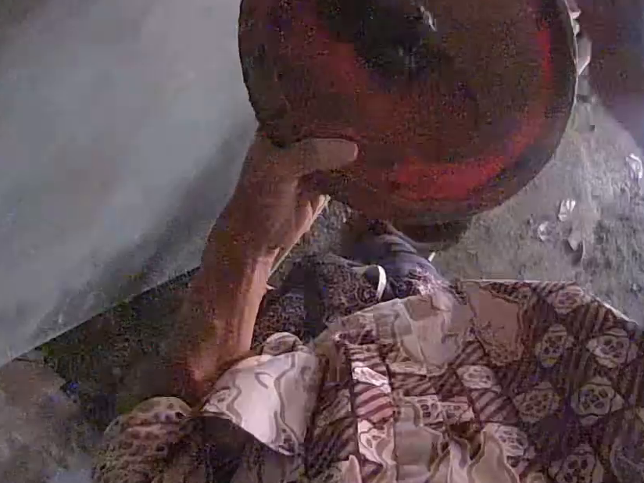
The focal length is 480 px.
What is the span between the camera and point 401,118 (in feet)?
1.247

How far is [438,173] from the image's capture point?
1.293 ft

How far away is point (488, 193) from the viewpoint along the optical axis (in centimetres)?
40.8

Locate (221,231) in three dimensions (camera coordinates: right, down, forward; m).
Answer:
(-0.078, -0.008, 0.372)

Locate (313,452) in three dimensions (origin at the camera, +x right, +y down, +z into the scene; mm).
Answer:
(-5, 109, 235)

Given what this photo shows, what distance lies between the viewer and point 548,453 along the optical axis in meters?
0.226

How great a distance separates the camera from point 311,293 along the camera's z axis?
585 mm

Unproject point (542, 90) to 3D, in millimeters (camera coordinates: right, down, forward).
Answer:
(201, -144, 399)

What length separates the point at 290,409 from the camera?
27.8 cm

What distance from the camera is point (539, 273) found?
2561mm

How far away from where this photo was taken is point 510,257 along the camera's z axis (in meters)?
2.639

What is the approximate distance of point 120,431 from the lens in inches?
12.88
